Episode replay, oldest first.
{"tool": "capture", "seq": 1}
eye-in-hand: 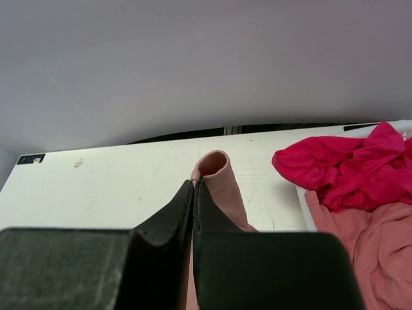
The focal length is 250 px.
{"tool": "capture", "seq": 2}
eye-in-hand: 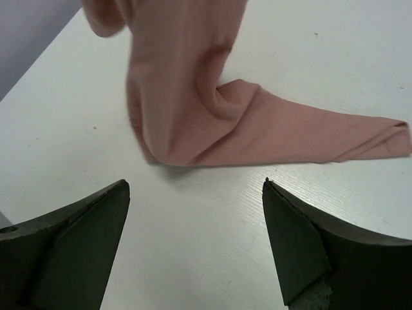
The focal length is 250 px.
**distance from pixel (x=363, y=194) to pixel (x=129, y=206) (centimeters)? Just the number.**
32.1

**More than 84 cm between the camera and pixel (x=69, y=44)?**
no

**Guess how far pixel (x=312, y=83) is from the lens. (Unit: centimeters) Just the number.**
38.2

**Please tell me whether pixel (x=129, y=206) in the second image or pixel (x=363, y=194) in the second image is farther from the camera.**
pixel (x=129, y=206) in the second image

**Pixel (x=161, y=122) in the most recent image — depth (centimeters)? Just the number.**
27.3

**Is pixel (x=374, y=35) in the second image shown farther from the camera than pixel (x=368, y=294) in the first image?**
yes

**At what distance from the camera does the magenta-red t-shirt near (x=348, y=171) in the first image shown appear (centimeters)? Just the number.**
43.8

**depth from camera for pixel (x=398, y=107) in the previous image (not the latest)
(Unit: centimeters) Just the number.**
52.1

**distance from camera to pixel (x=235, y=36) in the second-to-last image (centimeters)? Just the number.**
45.1

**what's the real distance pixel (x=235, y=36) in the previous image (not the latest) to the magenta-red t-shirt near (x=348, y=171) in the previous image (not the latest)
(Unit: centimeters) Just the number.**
31.0

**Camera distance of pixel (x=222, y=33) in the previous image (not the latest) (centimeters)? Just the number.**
44.9

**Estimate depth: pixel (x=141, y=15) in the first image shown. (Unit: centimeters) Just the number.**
43.5

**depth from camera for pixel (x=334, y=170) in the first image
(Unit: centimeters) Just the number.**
43.2

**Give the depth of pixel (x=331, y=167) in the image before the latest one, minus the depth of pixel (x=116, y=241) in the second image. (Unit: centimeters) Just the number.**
31.0

